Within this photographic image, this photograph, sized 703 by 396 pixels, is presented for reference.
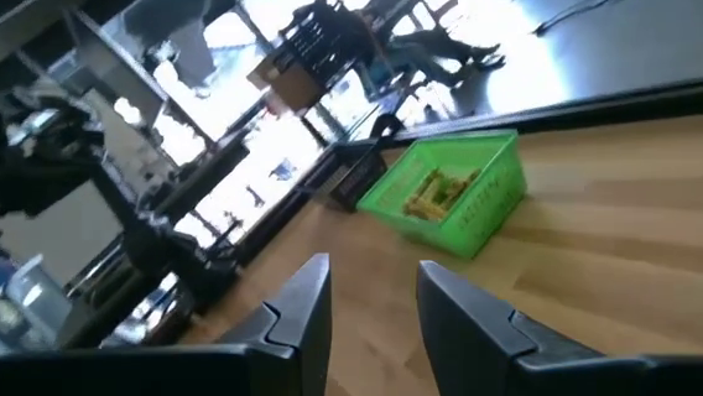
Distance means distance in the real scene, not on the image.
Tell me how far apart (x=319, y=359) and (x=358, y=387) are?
27.1 cm

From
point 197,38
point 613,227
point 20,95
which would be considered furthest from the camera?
point 197,38

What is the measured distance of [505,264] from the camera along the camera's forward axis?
1.041 feet

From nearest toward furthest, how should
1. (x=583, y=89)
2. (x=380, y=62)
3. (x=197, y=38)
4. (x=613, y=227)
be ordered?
(x=613, y=227), (x=583, y=89), (x=197, y=38), (x=380, y=62)

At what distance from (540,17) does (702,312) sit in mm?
3574

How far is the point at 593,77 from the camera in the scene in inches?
82.98

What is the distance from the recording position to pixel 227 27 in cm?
306.1

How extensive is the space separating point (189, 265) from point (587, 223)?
58.9cm

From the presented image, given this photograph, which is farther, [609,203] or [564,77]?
[564,77]

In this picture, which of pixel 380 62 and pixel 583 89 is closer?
pixel 583 89

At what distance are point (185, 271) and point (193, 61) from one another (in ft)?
9.081

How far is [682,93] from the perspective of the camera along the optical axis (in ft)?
0.998

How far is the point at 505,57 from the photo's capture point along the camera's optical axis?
308.3 centimetres

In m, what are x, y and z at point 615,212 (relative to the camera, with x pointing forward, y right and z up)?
(0.285, 0.188, -0.010)

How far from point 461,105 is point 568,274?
2.887 m

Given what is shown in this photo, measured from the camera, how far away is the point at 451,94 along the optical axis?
318.6cm

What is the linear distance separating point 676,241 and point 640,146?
107 mm

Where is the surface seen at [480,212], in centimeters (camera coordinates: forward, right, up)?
(33.6, 10.8, -1.2)

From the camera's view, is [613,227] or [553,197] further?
[553,197]

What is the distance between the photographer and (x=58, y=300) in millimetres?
1846

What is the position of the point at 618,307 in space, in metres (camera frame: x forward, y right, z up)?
(0.234, 0.157, -0.064)

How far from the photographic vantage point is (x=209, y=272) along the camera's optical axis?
2.224 ft

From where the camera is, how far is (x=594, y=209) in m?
0.299
